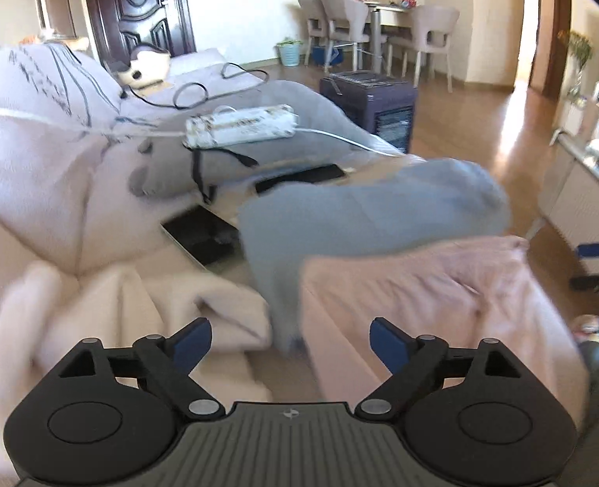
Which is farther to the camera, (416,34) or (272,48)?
(272,48)

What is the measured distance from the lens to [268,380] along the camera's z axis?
256mm

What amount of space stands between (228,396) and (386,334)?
5.93 inches

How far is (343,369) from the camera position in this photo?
0.763ft

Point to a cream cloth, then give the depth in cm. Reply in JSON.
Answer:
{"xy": [122, 304], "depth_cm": 17.8}

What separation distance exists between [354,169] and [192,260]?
0.29 metres

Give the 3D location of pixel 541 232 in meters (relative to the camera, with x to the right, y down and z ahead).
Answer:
(0.991, -0.051, 0.887)

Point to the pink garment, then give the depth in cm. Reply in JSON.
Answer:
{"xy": [416, 297], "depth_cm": 26.5}

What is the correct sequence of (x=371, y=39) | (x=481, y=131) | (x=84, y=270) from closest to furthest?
(x=84, y=270) → (x=481, y=131) → (x=371, y=39)

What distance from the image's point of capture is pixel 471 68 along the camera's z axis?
7.158ft

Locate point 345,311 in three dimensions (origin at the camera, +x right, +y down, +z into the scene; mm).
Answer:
(41, 61, 257)

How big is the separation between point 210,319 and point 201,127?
34.3cm

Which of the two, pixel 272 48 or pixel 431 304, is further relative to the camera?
pixel 272 48

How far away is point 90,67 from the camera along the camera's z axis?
0.82 m

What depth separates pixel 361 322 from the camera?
254mm

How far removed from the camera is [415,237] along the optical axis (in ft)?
0.98

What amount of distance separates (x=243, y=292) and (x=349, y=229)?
0.14 metres

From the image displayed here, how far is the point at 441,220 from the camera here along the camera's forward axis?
0.31 m

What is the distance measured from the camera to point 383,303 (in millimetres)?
262

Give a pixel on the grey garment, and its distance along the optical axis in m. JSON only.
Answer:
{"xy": [357, 218], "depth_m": 0.314}
